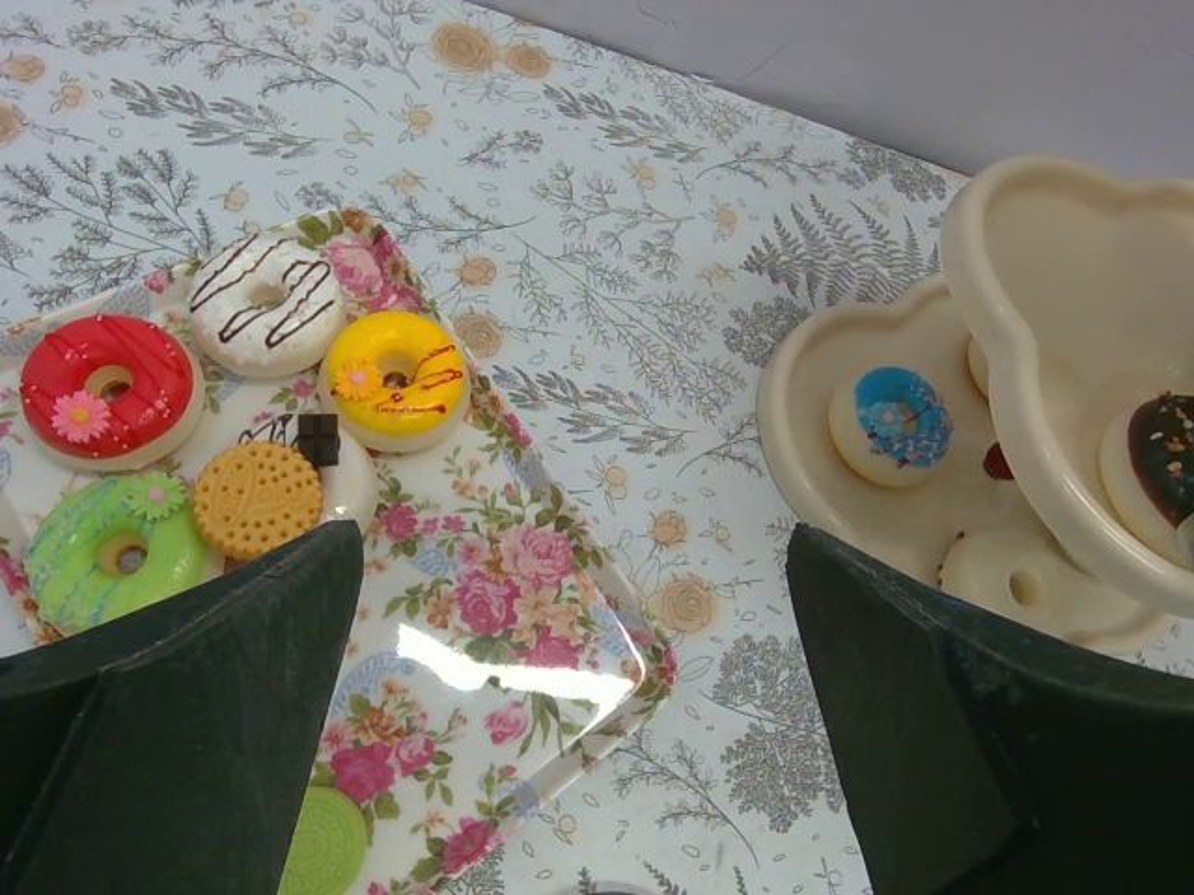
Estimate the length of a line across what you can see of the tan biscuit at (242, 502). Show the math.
Real size ~ 4.7 cm
Edge pixels: (198, 526), (312, 467)
Size in pixels = sqrt((312 - 198)**2 + (526 - 467)**2) = 128 px
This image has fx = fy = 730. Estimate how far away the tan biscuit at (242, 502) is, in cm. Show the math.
Distance from the camera = focal length * real size / size in pixels = 730 * 4.7 / 128 = 26.8 cm
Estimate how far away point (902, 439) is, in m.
0.389
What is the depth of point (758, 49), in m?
0.471
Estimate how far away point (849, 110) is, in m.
0.506
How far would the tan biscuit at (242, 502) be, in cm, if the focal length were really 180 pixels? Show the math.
Distance from the camera = focal length * real size / size in pixels = 180 * 4.7 / 128 = 6.6 cm
